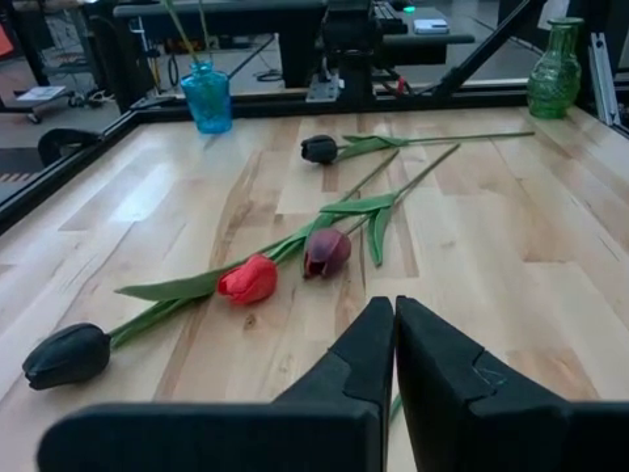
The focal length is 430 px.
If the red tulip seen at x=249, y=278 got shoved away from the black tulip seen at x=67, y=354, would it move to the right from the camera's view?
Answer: yes
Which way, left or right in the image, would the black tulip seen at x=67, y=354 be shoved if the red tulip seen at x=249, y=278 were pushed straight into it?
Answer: left
